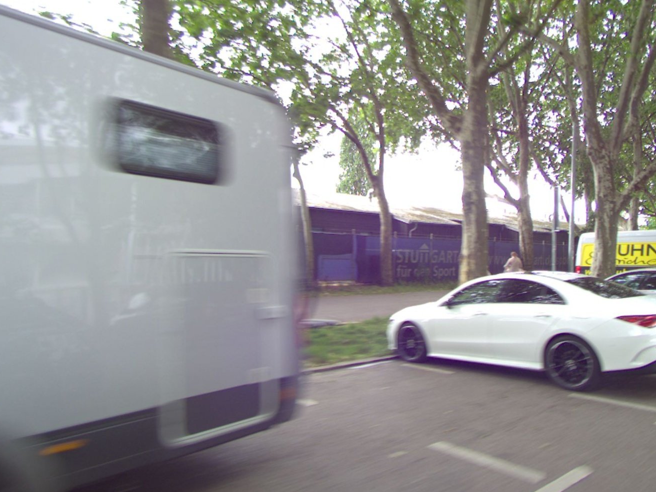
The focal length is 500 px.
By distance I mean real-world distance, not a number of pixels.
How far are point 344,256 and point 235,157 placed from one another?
16015mm

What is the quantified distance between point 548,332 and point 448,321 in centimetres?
164

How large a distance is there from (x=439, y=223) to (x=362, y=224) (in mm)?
4739

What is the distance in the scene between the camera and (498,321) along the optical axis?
6724 mm

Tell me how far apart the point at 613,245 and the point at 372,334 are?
10197 mm

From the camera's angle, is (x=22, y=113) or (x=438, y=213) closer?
(x=22, y=113)

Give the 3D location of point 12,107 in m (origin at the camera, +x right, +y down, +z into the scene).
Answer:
(-1.58, -0.67, 2.56)

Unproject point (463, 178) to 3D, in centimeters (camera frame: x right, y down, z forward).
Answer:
(314, -150, 1134)

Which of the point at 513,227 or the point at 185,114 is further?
the point at 513,227

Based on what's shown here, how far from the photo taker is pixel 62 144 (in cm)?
273

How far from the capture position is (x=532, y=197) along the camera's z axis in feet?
84.7

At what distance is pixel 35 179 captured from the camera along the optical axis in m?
2.62

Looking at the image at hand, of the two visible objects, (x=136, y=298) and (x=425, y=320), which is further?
(x=425, y=320)

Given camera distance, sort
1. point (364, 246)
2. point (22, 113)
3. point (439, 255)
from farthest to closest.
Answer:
point (439, 255)
point (364, 246)
point (22, 113)

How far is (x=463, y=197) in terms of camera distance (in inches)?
444

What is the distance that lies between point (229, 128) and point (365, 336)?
6.76 metres

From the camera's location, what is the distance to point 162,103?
3148mm

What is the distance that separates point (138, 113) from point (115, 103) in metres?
0.27

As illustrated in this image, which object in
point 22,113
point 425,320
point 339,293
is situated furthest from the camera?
point 339,293

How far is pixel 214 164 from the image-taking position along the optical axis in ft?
11.3

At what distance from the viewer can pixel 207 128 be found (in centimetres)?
346

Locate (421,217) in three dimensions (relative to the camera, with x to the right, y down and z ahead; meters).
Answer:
(5.29, -1.53, 27.74)

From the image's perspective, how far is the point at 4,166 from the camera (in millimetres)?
2526
